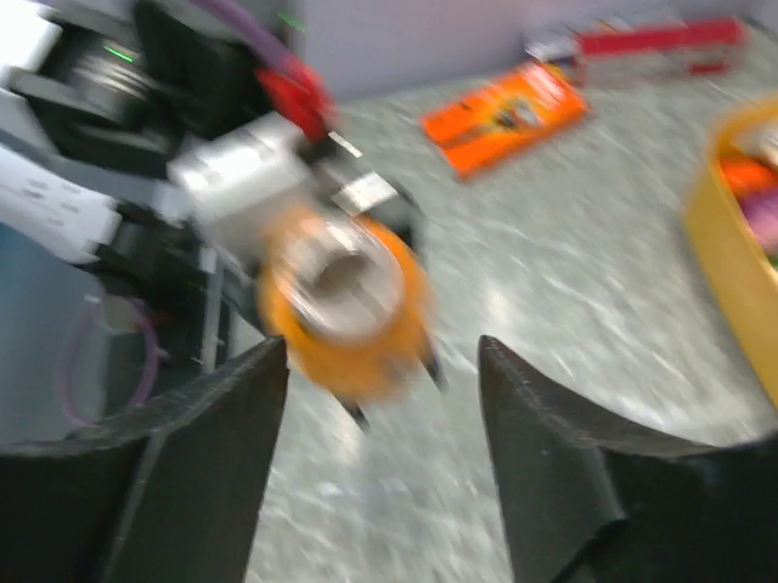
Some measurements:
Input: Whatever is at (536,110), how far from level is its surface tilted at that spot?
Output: 0 degrees
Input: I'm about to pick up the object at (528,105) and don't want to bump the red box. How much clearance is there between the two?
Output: 1.7 cm
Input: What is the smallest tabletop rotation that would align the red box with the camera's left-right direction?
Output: 5 degrees
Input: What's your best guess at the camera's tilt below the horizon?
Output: 64 degrees
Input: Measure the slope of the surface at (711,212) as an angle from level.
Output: 81 degrees
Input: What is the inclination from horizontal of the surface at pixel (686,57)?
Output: 86 degrees
